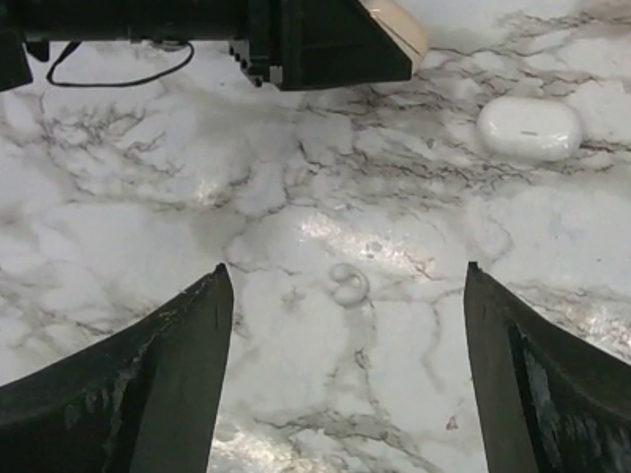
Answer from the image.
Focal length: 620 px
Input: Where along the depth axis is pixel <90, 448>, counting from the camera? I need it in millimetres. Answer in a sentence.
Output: The z-distance from the camera to pixel <90, 448> is 79 millimetres.
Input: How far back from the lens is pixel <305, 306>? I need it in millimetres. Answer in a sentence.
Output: From the lens, pixel <305, 306> is about 420 millimetres away.
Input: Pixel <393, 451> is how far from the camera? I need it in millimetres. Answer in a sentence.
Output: The depth of pixel <393, 451> is 386 millimetres.
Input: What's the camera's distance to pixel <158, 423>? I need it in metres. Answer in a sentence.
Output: From the lens, pixel <158, 423> is about 0.102 metres away.
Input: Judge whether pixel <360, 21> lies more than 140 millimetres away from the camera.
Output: Yep.
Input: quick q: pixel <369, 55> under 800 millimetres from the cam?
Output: Yep.
